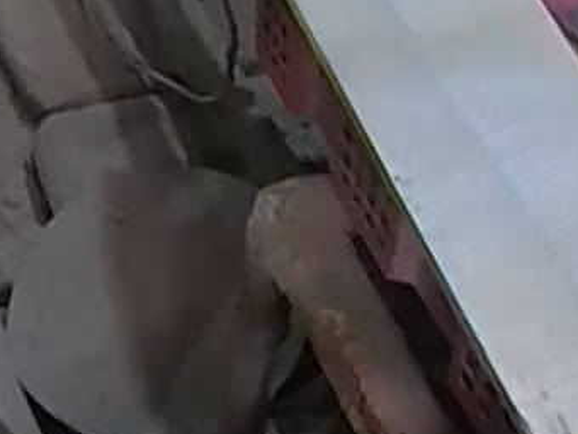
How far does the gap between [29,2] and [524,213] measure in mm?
1310

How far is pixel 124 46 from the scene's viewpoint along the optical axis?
136.6 centimetres

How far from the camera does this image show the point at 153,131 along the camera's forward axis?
1.283 meters

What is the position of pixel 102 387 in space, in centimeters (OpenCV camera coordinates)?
(-19.5, 17.8, 109.3)

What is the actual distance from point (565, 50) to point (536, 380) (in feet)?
0.423

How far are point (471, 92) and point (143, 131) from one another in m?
0.999

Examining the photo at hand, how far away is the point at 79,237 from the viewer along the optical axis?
1.123 m

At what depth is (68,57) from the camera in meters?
1.384

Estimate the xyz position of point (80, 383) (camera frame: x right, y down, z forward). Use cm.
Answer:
(-22.0, 17.6, 109.9)

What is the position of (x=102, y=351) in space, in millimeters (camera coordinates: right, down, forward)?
(-198, 142, 1105)

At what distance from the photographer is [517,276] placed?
27.0cm

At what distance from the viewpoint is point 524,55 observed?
1.091 ft

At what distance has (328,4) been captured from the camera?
0.344 metres

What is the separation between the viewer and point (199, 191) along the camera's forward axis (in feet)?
3.904

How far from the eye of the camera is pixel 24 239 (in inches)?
45.14

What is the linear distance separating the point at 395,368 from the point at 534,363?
233 mm
